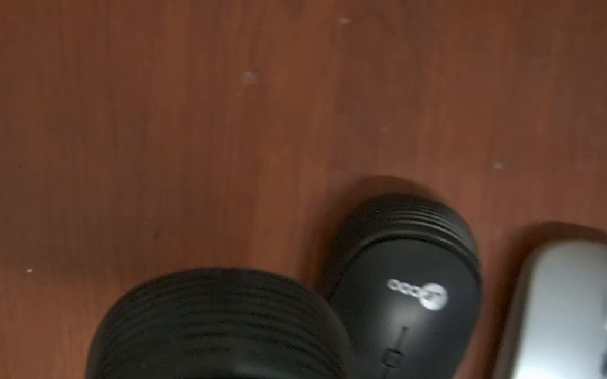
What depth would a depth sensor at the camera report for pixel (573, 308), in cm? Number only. 16.9
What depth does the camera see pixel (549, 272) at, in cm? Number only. 17.3
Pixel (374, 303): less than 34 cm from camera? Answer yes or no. yes
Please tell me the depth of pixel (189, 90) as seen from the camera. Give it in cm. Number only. 17.2
